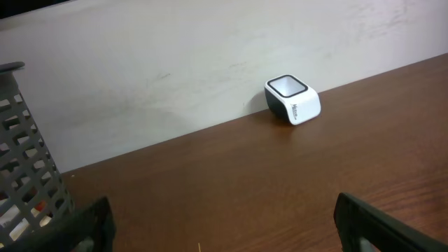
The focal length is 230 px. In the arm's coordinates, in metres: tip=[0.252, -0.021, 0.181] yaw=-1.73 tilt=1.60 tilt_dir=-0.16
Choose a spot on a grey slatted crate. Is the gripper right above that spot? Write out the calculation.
Grey slatted crate: at (31, 184)
Where the gripper would land: below the image
Error right in the image: about -0.285 m
Error up in the image: about 0.170 m
Image right, in the arm's axes = (cos(yaw), sin(yaw)) = (cos(-1.73), sin(-1.73)) = (-0.159, -0.987)
Image up, in the arm's axes = (-sin(yaw), cos(yaw)) = (0.987, -0.159)
Move = error right * image right + error up * image up = -0.285 * (-0.159, -0.987) + 0.170 * (0.987, -0.159) = (0.213, 0.254) m
Target = tip + move = (0.252, -0.021) + (0.213, 0.254) = (0.465, 0.233) m
Length of the move = sqrt(0.213^2 + 0.254^2) = 0.331 m
Lined up (within 0.02 m)? 0.331 >= 0.02, so no
